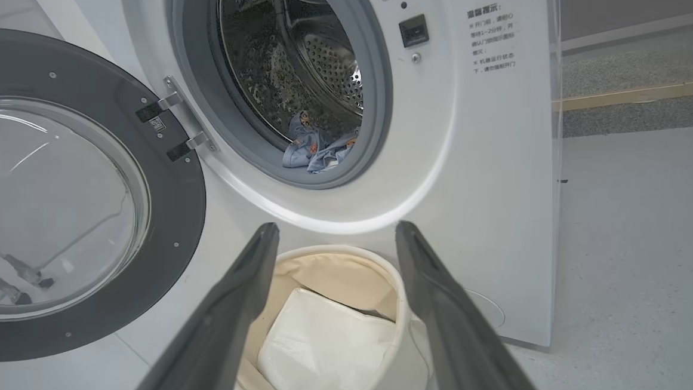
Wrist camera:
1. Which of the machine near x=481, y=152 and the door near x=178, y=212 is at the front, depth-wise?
The machine
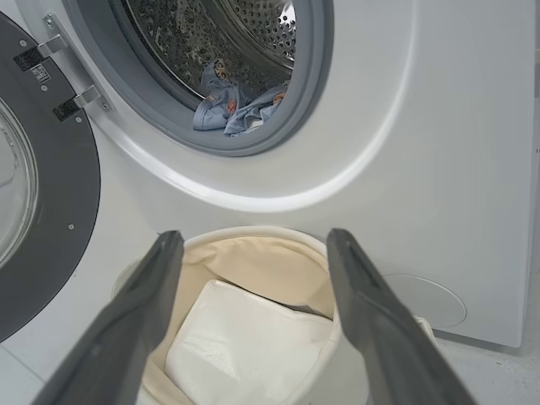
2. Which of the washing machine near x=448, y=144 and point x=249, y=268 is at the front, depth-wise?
The washing machine near x=448, y=144
